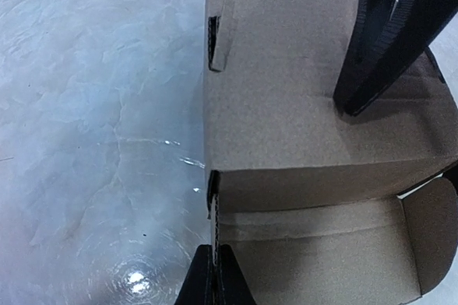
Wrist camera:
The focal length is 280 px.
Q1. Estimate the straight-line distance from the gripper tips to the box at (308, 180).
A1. Something like 0.045 m.

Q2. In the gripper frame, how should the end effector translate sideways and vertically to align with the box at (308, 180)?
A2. It's 0.034 m to the right and 0.027 m up in the gripper's frame.

